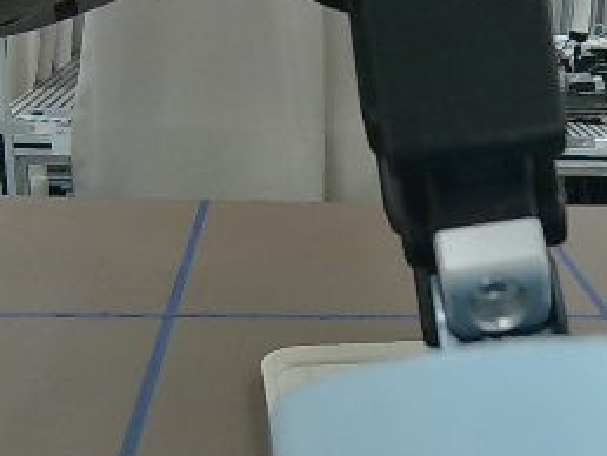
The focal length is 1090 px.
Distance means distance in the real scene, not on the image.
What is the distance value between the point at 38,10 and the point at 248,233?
2.823 feet

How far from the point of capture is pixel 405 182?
0.211 m

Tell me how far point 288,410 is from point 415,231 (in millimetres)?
81

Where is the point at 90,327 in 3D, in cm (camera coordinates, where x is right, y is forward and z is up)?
(-17.7, 95.5, -8.5)

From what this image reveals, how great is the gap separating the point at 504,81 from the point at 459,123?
0.012 meters

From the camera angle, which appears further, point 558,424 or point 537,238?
point 537,238

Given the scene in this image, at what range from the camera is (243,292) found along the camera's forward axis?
1.041m

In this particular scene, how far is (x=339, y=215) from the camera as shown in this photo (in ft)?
4.299

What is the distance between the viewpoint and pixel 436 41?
0.206 meters

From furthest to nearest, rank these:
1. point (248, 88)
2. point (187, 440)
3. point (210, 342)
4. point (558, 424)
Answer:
point (248, 88) → point (210, 342) → point (187, 440) → point (558, 424)

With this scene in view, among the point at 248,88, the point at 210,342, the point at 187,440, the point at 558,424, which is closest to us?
the point at 558,424

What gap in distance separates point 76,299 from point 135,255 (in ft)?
0.457

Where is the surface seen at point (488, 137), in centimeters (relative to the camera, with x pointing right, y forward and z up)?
(3.5, 20.3, 1.7)

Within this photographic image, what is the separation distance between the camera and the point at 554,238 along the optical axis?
0.751 ft

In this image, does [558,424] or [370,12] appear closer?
[558,424]

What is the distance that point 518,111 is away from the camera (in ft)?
0.666

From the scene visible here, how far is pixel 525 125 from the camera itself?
20.3 centimetres

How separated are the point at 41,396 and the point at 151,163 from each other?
3.746ft

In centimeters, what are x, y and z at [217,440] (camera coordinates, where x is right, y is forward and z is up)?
(-5.8, 75.2, -14.5)

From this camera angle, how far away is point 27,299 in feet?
3.335

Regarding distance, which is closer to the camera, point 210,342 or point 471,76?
point 471,76

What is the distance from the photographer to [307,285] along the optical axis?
1065mm

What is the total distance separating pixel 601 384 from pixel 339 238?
108.8 cm
